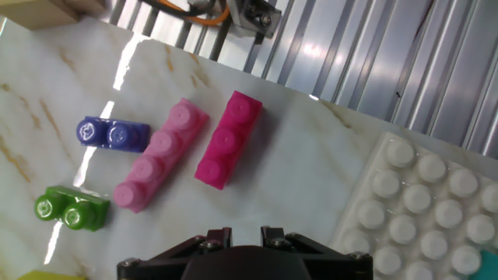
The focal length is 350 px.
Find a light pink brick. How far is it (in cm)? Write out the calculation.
Location: (162, 155)
Endpoints: (123, 207), (196, 107)
Apparent size = sqrt((196 - 123)^2 + (207 - 107)^2) = 124 px
Actual size ≈ 12.1 cm
Distance = focal length * actual size / apparent size = 350 * 12.1 / 124 = 34.2 cm
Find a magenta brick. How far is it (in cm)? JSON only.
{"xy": [227, 140], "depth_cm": 32.2}
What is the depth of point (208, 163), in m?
0.322
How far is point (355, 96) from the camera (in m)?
0.375
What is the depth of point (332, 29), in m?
0.379
